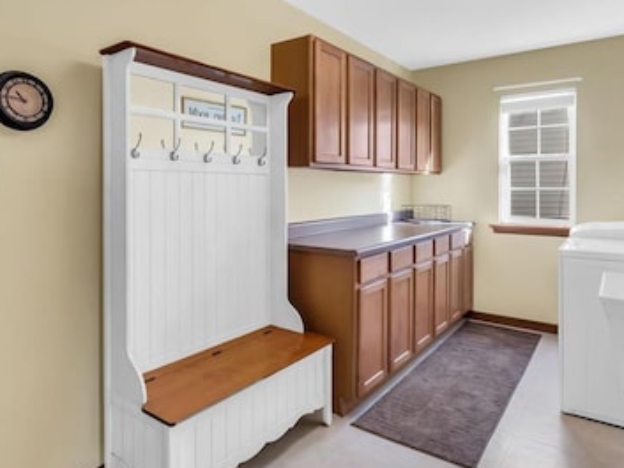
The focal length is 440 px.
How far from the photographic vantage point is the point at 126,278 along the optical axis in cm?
175

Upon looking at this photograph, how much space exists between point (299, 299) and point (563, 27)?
9.36ft

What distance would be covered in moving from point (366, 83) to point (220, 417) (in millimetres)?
2372

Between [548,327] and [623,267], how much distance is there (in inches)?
69.1

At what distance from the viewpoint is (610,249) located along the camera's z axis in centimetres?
247

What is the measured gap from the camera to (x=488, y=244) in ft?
13.7

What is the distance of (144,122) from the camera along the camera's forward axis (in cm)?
193

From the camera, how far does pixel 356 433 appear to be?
2.41m

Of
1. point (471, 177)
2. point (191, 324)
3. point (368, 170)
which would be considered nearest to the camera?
point (191, 324)

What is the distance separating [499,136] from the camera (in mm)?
4040

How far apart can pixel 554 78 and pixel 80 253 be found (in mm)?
3877

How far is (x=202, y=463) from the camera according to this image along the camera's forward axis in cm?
178

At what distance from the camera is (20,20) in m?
1.54

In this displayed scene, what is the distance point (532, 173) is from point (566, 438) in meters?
2.40

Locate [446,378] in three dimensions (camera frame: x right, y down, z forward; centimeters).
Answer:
(89, 94, 305)

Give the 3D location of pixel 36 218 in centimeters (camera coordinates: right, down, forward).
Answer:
(-106, -7, 166)

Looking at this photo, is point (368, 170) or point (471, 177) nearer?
point (368, 170)

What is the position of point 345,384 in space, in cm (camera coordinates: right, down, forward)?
(18, 81, 253)

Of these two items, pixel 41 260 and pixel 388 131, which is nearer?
pixel 41 260

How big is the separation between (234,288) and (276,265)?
0.29m

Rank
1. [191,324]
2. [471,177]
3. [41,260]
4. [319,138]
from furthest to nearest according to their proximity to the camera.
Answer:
[471,177], [319,138], [191,324], [41,260]

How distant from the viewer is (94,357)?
191 centimetres

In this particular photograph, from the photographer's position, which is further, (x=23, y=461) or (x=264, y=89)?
(x=264, y=89)
